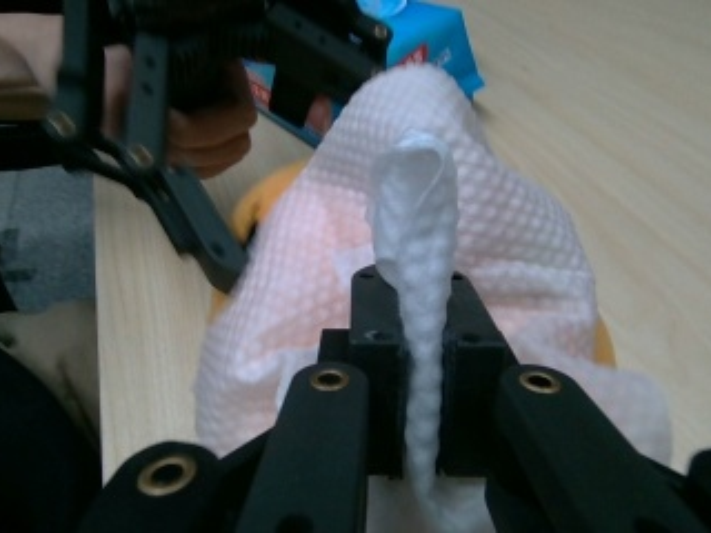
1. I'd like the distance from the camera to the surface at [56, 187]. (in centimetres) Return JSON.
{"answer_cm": 151.6}
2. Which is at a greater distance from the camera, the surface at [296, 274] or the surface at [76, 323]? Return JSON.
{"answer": "surface at [76, 323]"}
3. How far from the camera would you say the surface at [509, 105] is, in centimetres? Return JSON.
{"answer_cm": 35.8}
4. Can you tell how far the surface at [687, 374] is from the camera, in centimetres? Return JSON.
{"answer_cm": 20.0}
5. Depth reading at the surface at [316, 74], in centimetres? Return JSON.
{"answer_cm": 18.1}
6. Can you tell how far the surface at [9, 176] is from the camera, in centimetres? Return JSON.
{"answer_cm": 157.6}
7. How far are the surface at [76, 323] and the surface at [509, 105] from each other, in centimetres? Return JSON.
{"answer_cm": 35.3}
